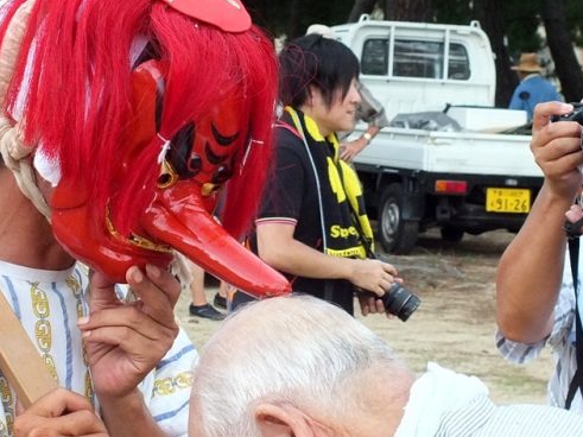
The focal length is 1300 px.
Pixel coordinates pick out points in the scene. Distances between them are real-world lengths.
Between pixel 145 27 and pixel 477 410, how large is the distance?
2.19 feet

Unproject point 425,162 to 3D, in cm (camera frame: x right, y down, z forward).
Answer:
(118, -49, 1139)

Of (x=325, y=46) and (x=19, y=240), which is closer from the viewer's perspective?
(x=19, y=240)

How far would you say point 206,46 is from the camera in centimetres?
171

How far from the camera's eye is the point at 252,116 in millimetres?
1813

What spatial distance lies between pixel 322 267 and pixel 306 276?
0.21 ft

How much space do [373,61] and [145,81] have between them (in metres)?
12.7

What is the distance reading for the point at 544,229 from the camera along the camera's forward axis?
8.86 ft

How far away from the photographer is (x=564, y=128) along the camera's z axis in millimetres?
2552

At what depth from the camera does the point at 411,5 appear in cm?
1686

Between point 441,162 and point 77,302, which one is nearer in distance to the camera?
point 77,302

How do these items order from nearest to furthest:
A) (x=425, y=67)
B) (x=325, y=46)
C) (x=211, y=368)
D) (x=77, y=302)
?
1. (x=211, y=368)
2. (x=77, y=302)
3. (x=325, y=46)
4. (x=425, y=67)

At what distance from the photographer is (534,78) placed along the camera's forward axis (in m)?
14.6

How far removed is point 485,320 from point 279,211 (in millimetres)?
5263

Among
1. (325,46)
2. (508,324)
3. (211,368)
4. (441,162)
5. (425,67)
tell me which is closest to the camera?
(211,368)

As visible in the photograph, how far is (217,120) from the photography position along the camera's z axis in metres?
1.75

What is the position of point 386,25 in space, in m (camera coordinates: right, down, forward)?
(1.03, -2.08, 14.09)

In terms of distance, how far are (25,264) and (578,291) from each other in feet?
4.73

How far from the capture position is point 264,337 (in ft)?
5.11

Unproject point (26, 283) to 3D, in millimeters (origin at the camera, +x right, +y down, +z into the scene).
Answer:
(-377, 92, 1850)

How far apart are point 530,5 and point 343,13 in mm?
7662

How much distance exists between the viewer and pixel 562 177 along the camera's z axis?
8.54 ft
